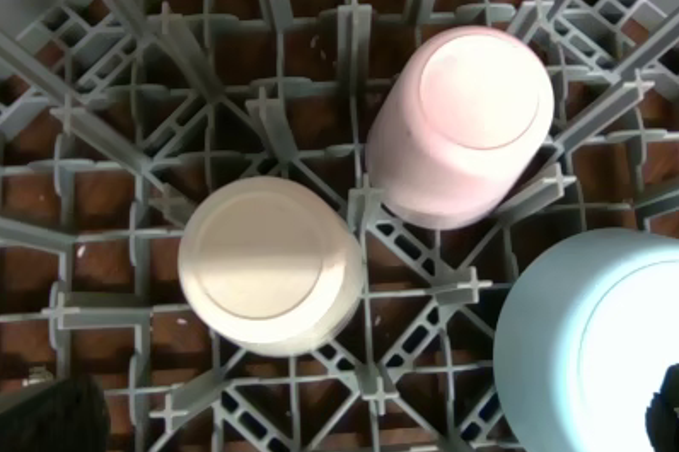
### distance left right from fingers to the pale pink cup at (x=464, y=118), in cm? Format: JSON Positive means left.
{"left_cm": -3.4}

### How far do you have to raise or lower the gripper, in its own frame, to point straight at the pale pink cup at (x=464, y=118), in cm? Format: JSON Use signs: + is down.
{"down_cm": -2.0}

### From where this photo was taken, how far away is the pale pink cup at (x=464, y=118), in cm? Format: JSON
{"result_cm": 20.2}

